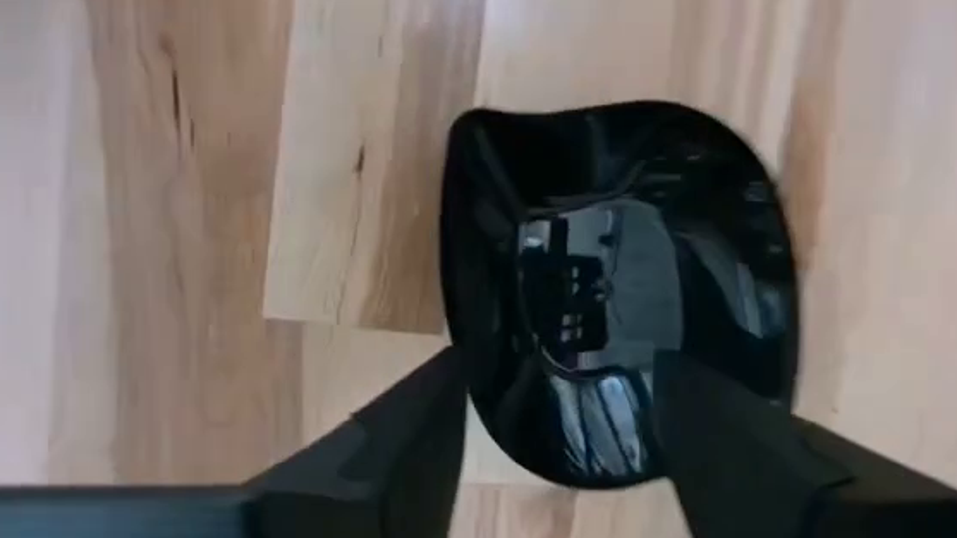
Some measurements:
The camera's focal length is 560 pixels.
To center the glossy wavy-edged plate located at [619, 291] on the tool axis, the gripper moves 0.014 meters to the right and 0.006 meters up.
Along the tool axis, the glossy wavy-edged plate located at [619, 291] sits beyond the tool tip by 0.032 meters.
